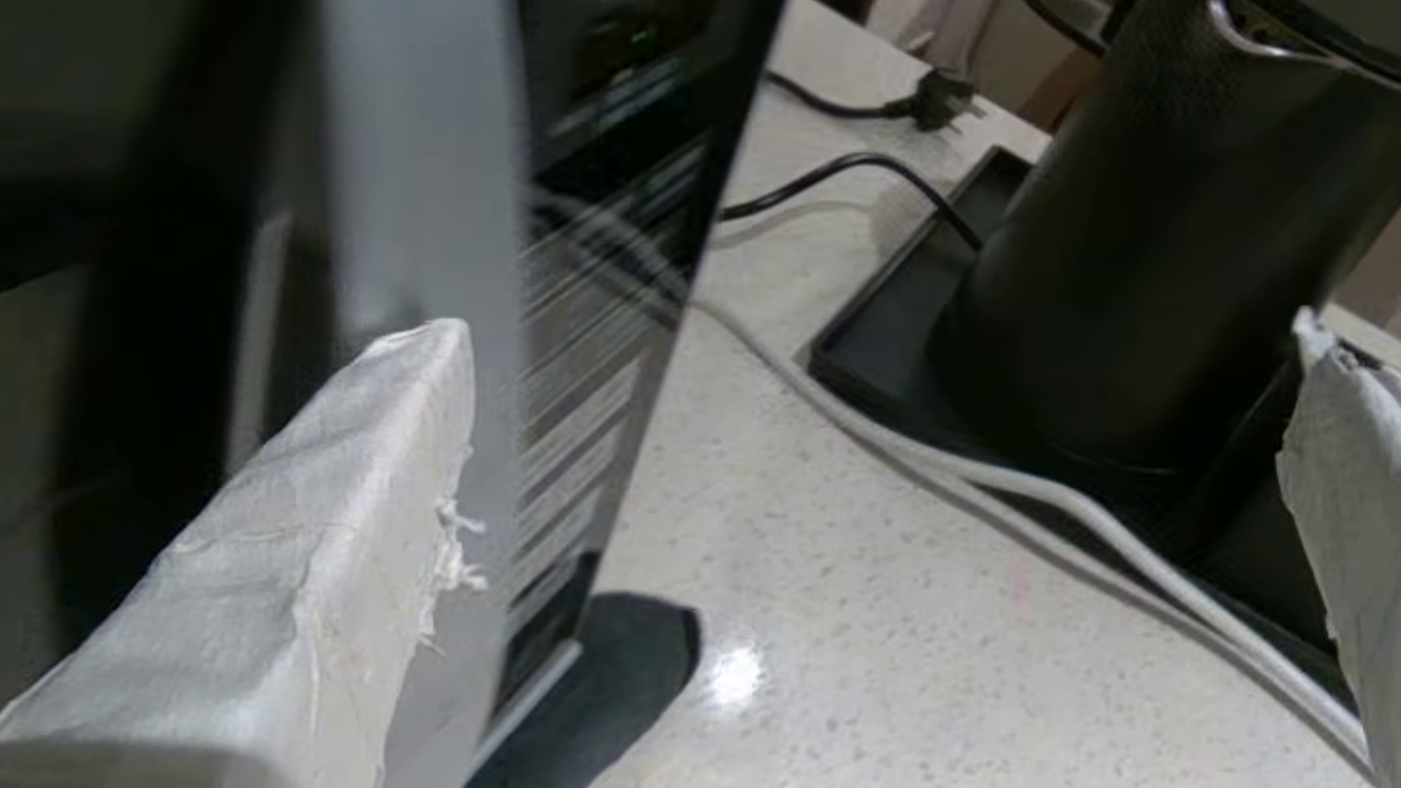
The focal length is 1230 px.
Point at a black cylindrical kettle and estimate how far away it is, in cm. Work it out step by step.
Pixel: (1212, 178)
Edge pixels: (1073, 119), (1339, 283)
Size in pixels = sqrt((1339 - 1073)**2 + (283 - 119)**2) = 312 px
Physical size ~ 11.5 cm
Depth = focal length * physical size / size in pixels = 1230 * 11.5 / 312 = 45.3 cm
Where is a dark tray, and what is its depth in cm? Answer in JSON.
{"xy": [907, 331], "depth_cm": 53.7}
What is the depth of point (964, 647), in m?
0.416
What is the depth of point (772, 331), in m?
0.514
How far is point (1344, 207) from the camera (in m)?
0.415
